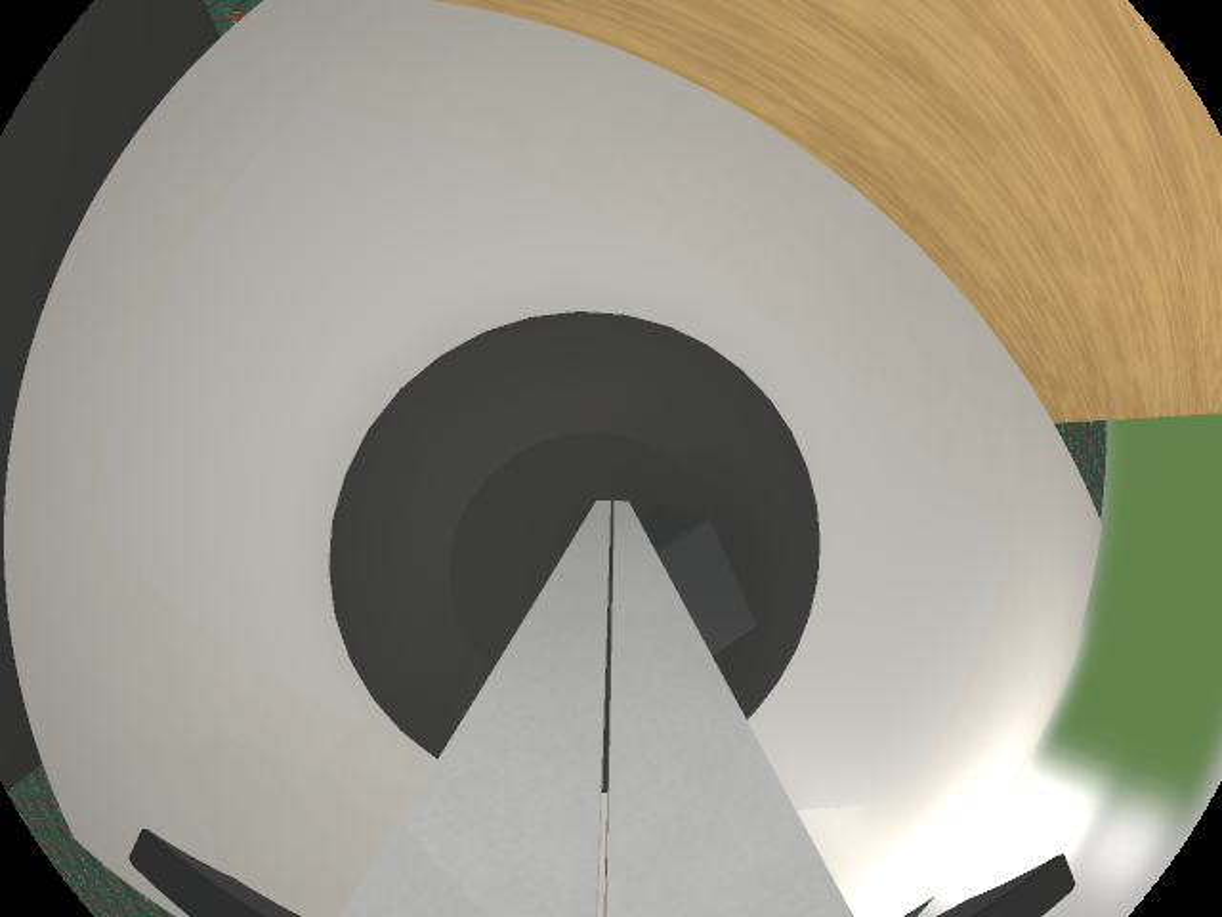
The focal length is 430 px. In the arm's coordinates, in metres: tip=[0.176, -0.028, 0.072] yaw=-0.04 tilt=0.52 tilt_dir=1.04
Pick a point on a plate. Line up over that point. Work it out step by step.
Plate: pixel (522, 488)
Going straight down, the gripper lands at: (568, 490)
Offset right in the picture ≈ -0.017 m
Offset up in the picture ≈ 0.000 m
Picture right, in the arm's axes = (cos(yaw), sin(yaw)) = (cos(-0.04), sin(-0.04)) = (0.999, -0.040)
Picture up, in the arm's axes = (-sin(yaw), cos(yaw)) = (0.040, 0.999)
Move = offset right × picture right + offset up × picture up = -0.017 × (0.999, -0.040) + 0.000 × (0.040, 0.999) = (-0.017, 0.001) m
New position = tip + move = (0.176, -0.028) + (-0.017, 0.001) = (0.159, -0.027) m
Distance to move = √((-0.017)² + 0.001²) = 0.017 m
Lined up to begin with (within 0.02 m)? 0.017 < 0.02, so yes
